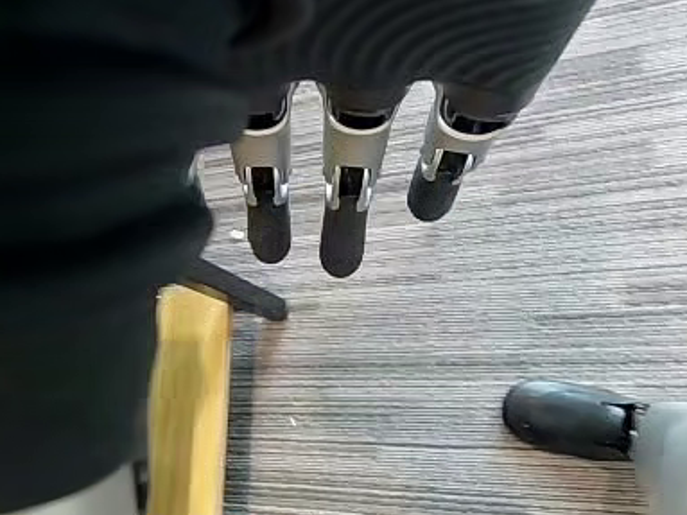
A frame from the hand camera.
(1) Estimate how far from the lens pixel (117, 205) is. Roughly is fine. Spell it out.
Solution: forty-eight millimetres
(2) Taking depth into account, what's the distance between pixel (517, 395) and pixel (662, 45)? Roughly is fine. Spell it out.
Solution: three hundred eighty-two millimetres
(3) Distance from camera to pixel (499, 433): does it exceed 1300 millimetres? Reply YES or NO.
Solution: NO
(4) What distance is pixel (603, 336) from the camera at? Roughly is fine. Spell it out.
Solution: five hundred twenty-nine millimetres
(5) farther from camera: pixel (433, 417) or pixel (436, 115)?
Solution: pixel (433, 417)
(6) What depth does the camera see pixel (517, 395) at? Roughly is fine. Spell it out.
Solution: five hundred thirty millimetres
